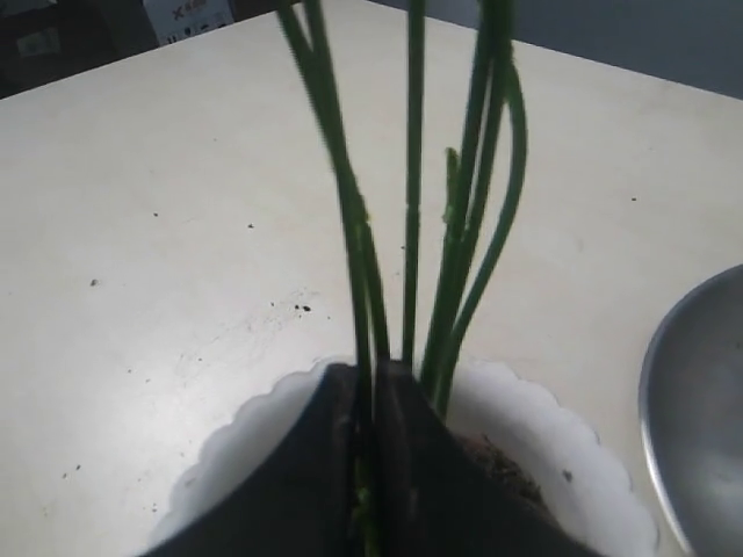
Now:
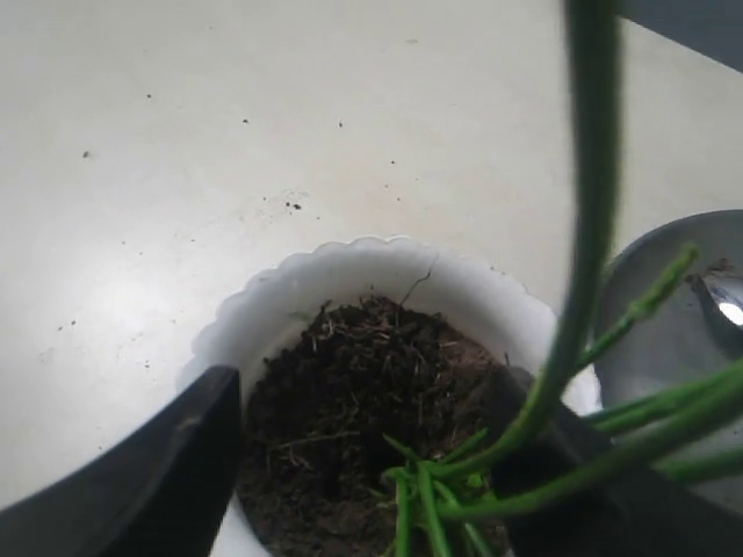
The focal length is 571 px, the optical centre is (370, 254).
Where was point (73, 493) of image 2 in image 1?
on the gripper
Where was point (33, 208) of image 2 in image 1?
[41, 345]
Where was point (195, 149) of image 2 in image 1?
[201, 261]
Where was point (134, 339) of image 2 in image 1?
[140, 480]
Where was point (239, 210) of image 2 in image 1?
[247, 320]
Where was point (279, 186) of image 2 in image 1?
[286, 288]
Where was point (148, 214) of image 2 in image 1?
[154, 336]
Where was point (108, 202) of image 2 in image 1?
[115, 329]
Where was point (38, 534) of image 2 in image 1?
on the gripper
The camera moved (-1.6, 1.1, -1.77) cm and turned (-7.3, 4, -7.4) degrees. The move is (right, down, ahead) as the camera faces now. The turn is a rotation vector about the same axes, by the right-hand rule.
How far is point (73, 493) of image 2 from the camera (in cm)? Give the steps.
Match in image 1: it moves with the camera, so can't triangulate
Depth by eye: about 7.1 cm
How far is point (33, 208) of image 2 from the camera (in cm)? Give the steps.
Match in image 1: (41, 345)
Lens distortion: small
Without the rotation = (41, 345) rotated by (7.3, -4, 7.4) degrees = (-16, 227)
Parallax in x = -16 - 33 = -49 px
Pixels from centre = -16 - 370 = -386 px
Depth = (focal length * move right - pixels from centre * move ahead) / parallax = (571 * (-1.6) - (-386) * (-1.77)) / (-49) = (-913.6 - 683.22) / (-49) = -1596.82 / (-49) = 32.6 cm
